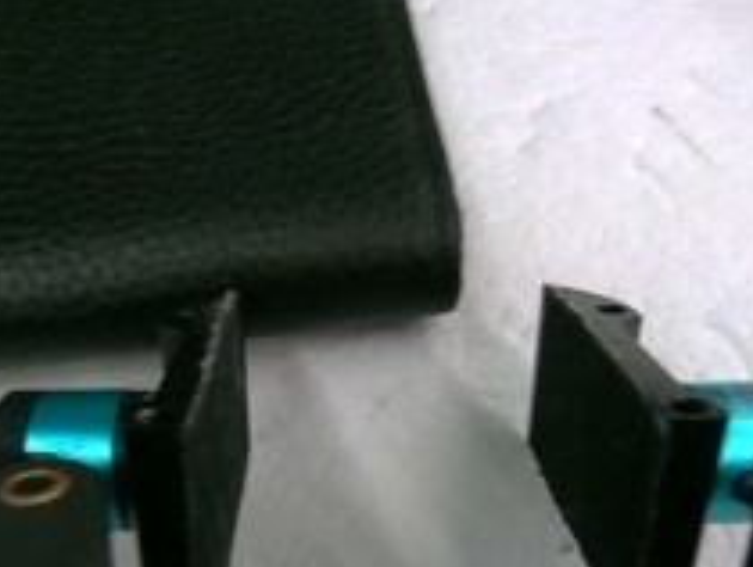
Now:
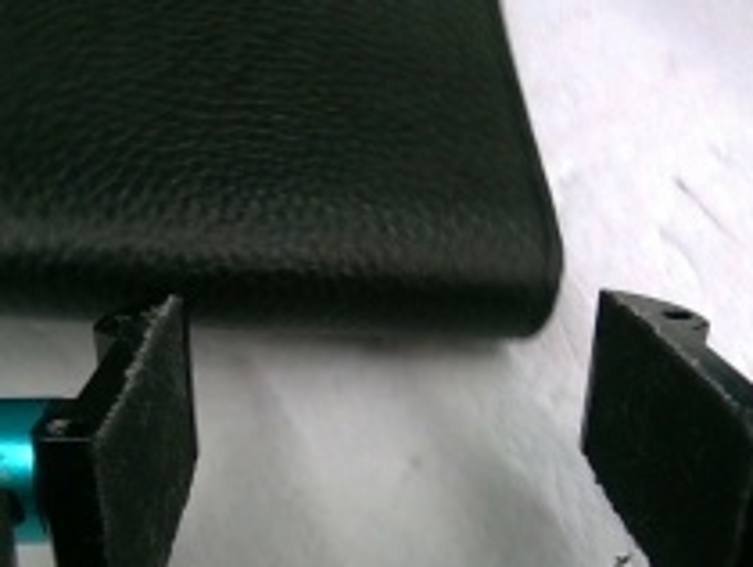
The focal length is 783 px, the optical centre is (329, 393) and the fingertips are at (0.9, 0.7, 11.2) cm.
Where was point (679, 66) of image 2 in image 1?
out of view
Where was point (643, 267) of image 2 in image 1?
[617, 198]
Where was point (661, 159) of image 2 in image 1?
[637, 86]
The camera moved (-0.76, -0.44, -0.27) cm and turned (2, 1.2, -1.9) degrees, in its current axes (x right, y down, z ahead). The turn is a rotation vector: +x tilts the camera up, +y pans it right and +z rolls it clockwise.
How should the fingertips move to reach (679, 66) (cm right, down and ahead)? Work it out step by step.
Match in image 1: out of view, so can't triangulate
Estimated depth ≈ 14.5 cm
Right of the camera = (x − centre x) × depth ÷ focal length = (679 − 329) × 14.5 ÷ 783 = 6.5 cm
Down from the camera = (y − centre y) × depth ÷ focal length = (66 − 393) × 14.5 ÷ 783 = -6.1 cm
Offset = (right, down, depth) − fingertips = (6.5, -6.1, 14.5) − (0.9, 0.7, 11.2) = (5.6, -6.8, 3.3) cm
Would the fingertips close on that exact spot? no
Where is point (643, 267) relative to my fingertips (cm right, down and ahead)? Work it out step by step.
Match in image 1: (617, 198)
Lens distortion: small
Corrected for the turn = (617, 198) rotated by (-2, -1.2, 1.9) degrees = (602, 237)
Disparity in x = 602 − 643 = -41 px
Pixels from centre = 602 − 329 = 273 px
Depth = (focal length × move right − pixels from centre × move ahead) ÷ disparity = (783 × (-0.76) − 273 × (-0.27)) ÷ (-41) = (-595.08 − (-73.71)) ÷ (-41) = -521.37 ÷ (-41) = 12.7 cm
Right of the camera = (x − centre x) × depth ÷ focal length = (643 − 329) × 12.7 ÷ 783 = 5.1 cm
Down from the camera = (y − centre y) × depth ÷ focal length = (267 − 393) × 12.7 ÷ 783 = -2.0 cm
Offset = (right, down, depth) − fingertips = (5.1, -2.0, 12.7) − (0.9, 0.7, 11.2) = (4.2, -2.7, 1.5) cm
Would the fingertips close on that exact spot? no
